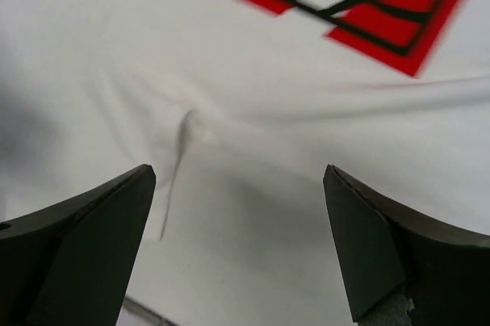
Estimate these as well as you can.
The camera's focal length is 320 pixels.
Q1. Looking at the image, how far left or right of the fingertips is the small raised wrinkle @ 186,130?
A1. left by 0.049 metres

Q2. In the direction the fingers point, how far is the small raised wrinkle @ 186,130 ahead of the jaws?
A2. approximately 0.088 metres

